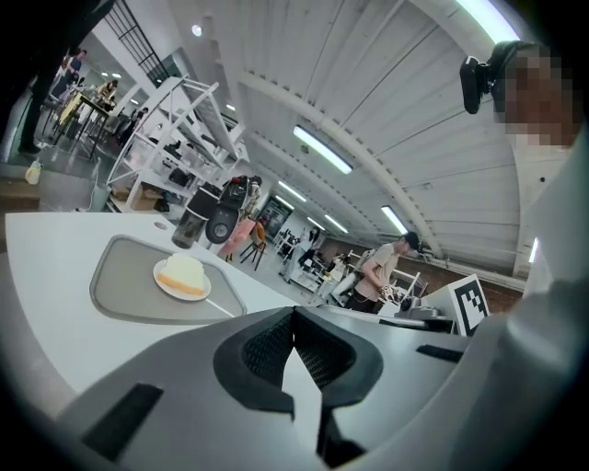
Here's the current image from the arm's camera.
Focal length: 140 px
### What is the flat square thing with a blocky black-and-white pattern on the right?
It is a printed visual marker, like the ones cameras use for tracking.

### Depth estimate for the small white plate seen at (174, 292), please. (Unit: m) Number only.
0.24

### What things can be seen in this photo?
There is a table with a tray, a plate of food and a dark cup, along with a gripper, a black-and-white marker, metal frames, ceiling lights and several people.

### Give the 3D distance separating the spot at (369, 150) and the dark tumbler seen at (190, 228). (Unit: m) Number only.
2.57

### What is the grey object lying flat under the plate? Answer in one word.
Tray

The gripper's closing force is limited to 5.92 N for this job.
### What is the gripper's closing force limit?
5.92 N

